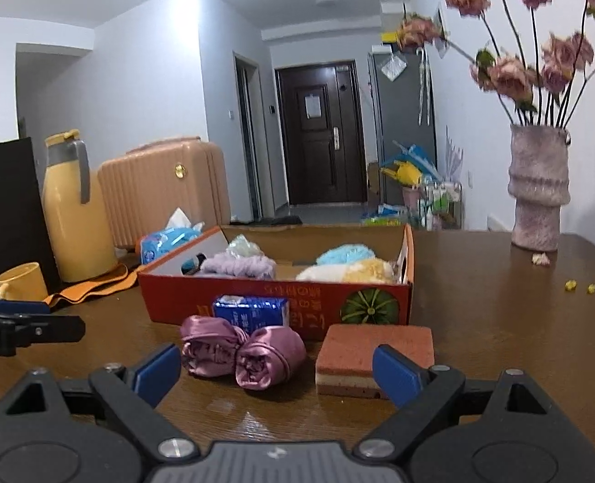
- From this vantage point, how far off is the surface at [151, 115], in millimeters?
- 2912 millimeters
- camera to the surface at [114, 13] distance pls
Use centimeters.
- 263.5 centimeters
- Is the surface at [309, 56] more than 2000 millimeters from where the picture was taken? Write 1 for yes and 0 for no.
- 1
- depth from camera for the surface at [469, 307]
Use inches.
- 15.1 inches
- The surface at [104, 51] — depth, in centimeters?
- 282.4 centimeters
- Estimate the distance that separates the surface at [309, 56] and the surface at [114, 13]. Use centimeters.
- 279.5 centimeters
